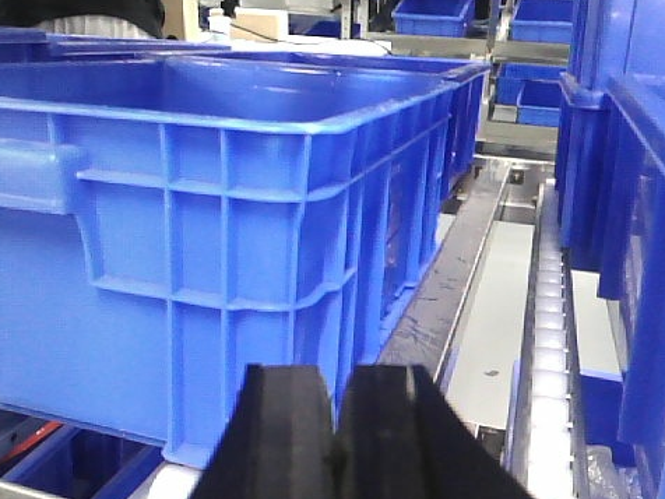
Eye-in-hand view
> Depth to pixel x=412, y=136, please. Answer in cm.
41.5
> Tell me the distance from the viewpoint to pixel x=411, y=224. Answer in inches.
19.3
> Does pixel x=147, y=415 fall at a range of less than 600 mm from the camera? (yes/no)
yes
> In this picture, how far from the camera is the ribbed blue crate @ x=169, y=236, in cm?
27.8
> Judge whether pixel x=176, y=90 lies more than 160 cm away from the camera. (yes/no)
no
